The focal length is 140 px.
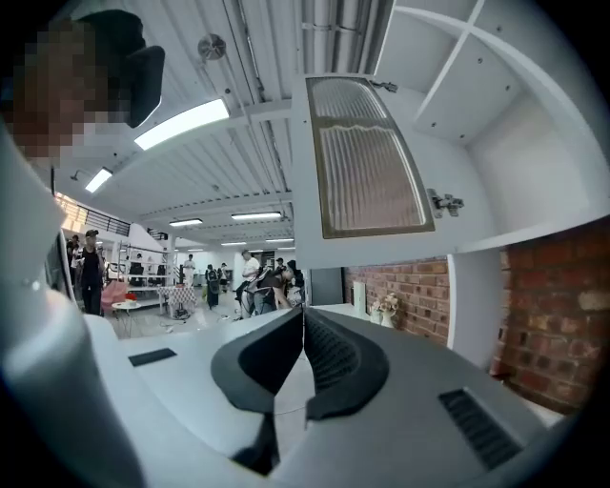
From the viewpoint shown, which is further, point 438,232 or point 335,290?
point 335,290

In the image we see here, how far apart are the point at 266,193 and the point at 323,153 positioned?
303.6cm

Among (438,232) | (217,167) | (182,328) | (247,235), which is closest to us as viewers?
(438,232)

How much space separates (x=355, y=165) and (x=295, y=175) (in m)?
0.12

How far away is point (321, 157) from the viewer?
0.852 ft

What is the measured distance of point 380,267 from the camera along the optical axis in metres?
1.09

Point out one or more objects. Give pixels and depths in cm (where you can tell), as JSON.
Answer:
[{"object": "white cabinet door", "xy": [367, 168], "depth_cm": 24.6}, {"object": "open shelves", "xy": [495, 104]}]

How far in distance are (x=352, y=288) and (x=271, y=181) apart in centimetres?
232.1

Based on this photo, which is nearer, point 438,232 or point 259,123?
point 438,232

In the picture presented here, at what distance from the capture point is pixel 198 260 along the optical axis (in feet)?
13.22

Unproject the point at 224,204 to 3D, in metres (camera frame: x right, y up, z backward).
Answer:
(-1.873, 0.821, -3.047)

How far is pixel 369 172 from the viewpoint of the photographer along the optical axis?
244mm

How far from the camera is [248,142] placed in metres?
1.66

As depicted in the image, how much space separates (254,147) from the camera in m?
1.76

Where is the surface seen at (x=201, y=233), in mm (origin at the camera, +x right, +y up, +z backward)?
(-3138, 206, -3827)

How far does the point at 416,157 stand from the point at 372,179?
0.14 metres

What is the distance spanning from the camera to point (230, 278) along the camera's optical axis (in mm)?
3874

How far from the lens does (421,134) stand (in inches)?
9.81
